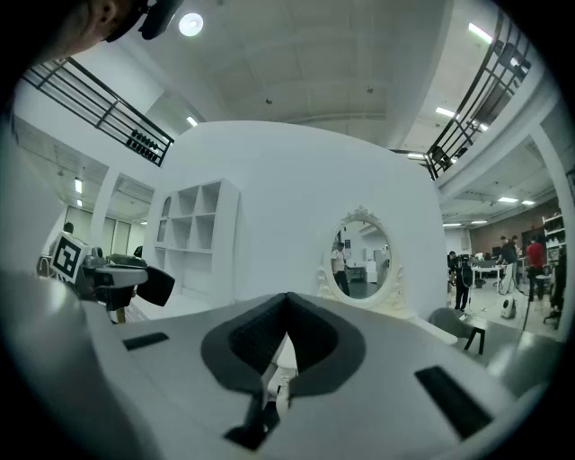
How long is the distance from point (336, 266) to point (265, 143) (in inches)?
57.08

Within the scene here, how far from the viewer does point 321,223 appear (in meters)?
1.03

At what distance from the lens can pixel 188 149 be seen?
1.80 metres

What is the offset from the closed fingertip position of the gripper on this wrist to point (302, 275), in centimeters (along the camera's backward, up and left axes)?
(-87.6, -30.6, -11.7)

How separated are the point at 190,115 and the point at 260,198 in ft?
16.34

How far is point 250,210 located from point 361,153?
1.19 meters

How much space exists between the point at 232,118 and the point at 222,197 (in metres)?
4.91

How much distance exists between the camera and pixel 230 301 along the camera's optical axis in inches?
42.22

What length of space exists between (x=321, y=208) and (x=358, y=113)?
4.96 m

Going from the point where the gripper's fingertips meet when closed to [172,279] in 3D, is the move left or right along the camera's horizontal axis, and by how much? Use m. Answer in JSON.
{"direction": "left", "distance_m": 0.224}

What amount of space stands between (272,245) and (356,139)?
1325mm

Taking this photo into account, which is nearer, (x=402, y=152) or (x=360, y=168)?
(x=360, y=168)

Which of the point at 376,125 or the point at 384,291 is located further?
the point at 376,125

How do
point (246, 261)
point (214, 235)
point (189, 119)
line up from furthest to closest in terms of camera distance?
1. point (189, 119)
2. point (246, 261)
3. point (214, 235)

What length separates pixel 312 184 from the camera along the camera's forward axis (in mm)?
1122

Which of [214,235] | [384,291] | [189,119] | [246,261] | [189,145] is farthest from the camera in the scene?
[189,119]

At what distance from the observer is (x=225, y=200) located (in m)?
1.11

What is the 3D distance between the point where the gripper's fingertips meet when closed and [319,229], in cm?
94.9

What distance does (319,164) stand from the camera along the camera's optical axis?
1.16 metres

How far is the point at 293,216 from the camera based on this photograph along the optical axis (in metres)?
1.10

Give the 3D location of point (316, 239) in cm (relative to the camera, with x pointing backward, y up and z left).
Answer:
(-101.2, -9.0, -22.0)

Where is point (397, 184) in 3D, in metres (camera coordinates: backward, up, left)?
(-0.947, 0.367, -0.938)

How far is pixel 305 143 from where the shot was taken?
1.26 meters

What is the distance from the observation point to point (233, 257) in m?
1.18

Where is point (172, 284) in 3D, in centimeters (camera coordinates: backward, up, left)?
(-20.9, -11.3, 22.9)

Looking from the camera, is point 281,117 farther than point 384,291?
Yes

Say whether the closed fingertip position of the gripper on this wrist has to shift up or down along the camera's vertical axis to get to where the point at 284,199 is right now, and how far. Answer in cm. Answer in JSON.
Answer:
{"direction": "up", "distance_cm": 30.1}
